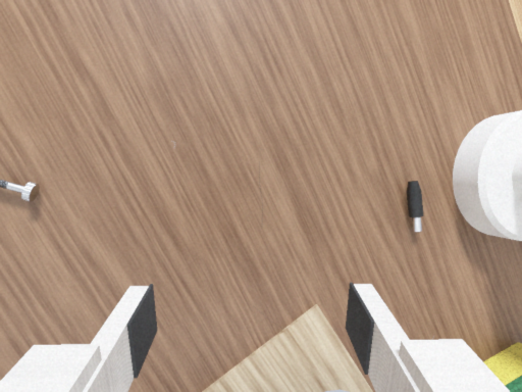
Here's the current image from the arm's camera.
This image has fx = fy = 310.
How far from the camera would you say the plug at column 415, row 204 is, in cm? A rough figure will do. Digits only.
21
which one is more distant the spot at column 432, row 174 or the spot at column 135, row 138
spot at column 432, row 174
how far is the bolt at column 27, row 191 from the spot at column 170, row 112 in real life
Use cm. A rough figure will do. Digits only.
8
